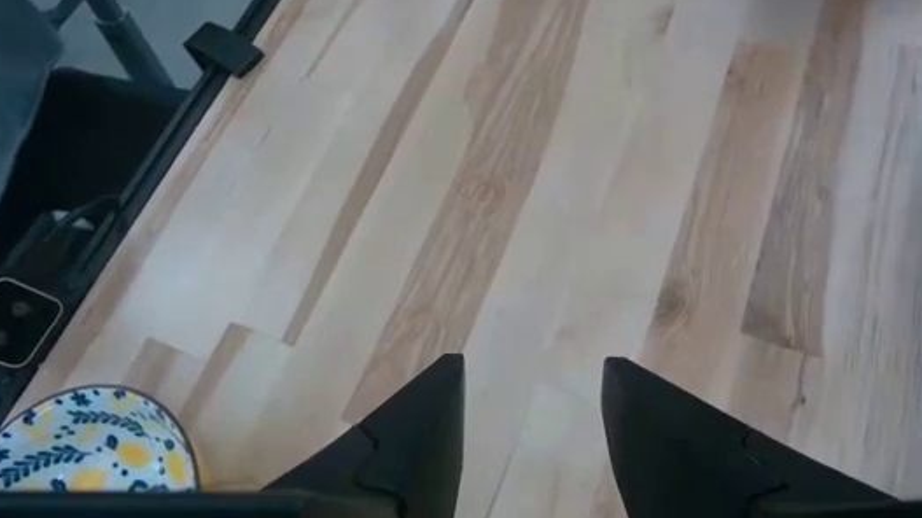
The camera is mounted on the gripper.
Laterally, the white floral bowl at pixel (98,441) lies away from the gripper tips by 20.4 cm to the left.
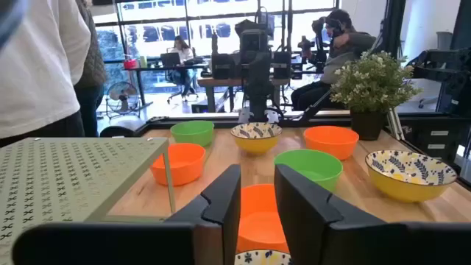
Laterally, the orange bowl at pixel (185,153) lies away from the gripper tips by 12.7 cm to the left.
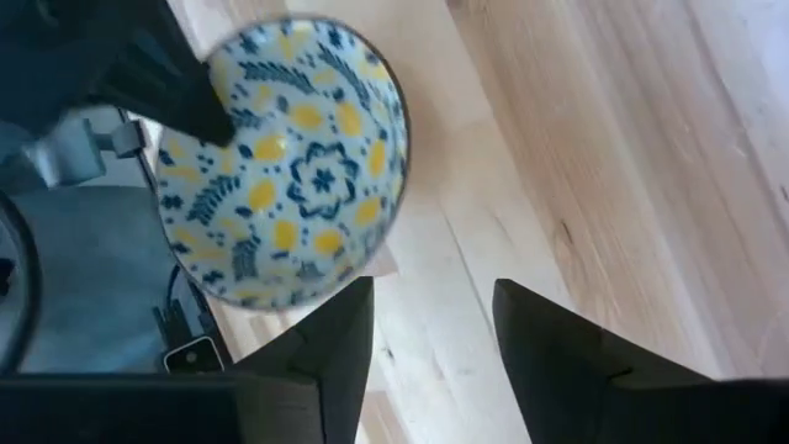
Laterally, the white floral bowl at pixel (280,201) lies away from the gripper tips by 7.2 cm to the left.
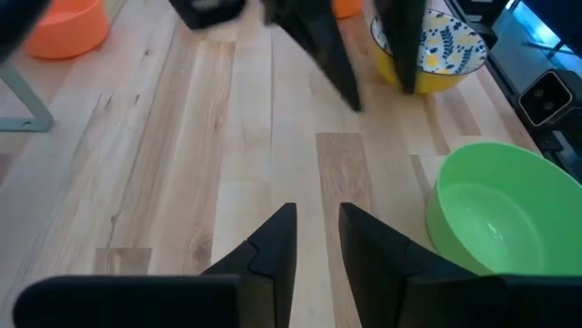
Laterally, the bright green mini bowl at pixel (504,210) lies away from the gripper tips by 17.1 cm to the right.
